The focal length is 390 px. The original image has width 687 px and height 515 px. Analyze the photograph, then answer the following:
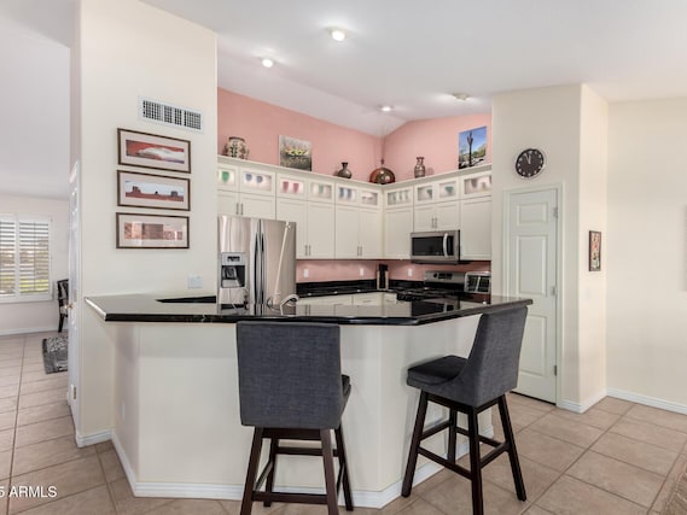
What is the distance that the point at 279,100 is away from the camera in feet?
15.9

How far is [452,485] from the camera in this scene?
2.22 meters

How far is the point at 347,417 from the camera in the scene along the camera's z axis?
2026 millimetres

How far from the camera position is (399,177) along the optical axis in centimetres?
575

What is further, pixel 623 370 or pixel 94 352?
pixel 623 370

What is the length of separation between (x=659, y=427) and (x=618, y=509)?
1.47 metres

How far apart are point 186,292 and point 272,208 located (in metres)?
1.72

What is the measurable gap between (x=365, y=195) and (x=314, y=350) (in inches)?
160

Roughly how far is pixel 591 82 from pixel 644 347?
248cm

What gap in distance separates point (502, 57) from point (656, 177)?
184 cm

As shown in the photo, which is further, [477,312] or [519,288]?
[519,288]

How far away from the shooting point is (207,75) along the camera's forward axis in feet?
10.3

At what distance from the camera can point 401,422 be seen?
2.10 m

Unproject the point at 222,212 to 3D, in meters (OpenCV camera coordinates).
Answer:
(-1.26, -0.47, 4.11)

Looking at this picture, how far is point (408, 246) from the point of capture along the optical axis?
5.17 meters

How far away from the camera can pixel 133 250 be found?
2.84m

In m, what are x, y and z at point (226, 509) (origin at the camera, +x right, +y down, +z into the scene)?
(-0.60, 1.29, 2.01)

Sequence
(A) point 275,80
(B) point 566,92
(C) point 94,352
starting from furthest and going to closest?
(A) point 275,80, (B) point 566,92, (C) point 94,352

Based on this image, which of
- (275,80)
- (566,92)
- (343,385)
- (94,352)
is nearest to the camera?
(343,385)

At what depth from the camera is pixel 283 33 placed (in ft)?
9.86

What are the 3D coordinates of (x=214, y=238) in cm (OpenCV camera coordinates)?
(-104, -16, 319)

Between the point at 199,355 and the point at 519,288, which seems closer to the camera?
the point at 199,355

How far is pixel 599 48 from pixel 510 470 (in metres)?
3.03
